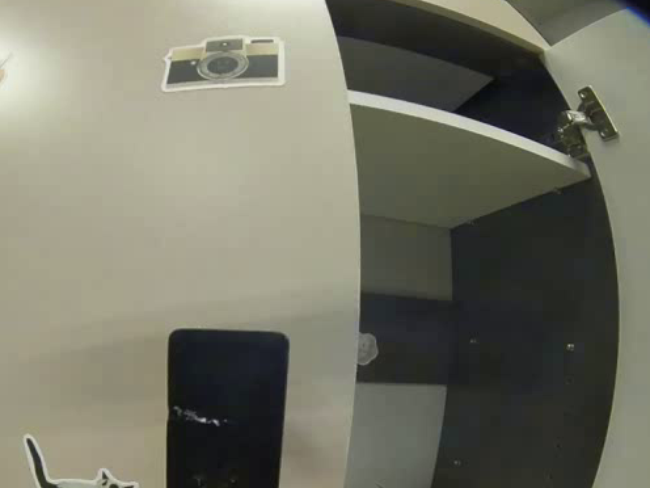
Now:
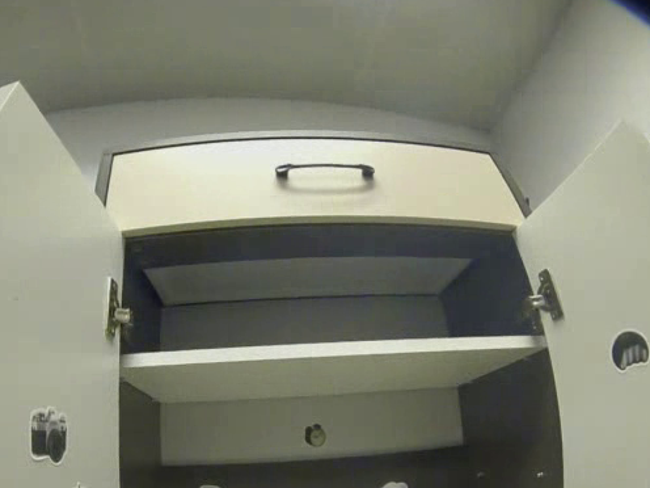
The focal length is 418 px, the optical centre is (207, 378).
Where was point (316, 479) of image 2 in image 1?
hidden
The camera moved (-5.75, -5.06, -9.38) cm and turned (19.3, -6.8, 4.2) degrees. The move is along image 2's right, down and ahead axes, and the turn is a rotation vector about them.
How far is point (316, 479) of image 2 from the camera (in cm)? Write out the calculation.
Same point in image 1: hidden, so can't triangulate
Depth ≈ 61.4 cm
